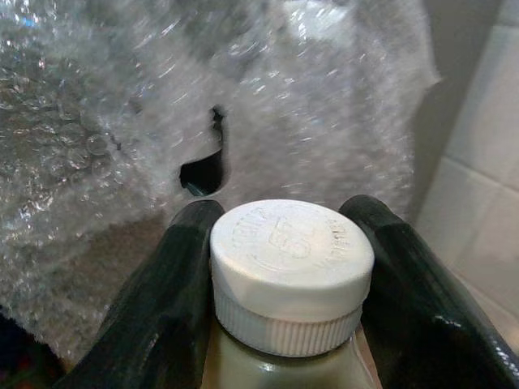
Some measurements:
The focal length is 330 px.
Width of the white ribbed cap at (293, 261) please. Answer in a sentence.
Edge to edge, the white ribbed cap at (293, 261) spans 0.032 m.
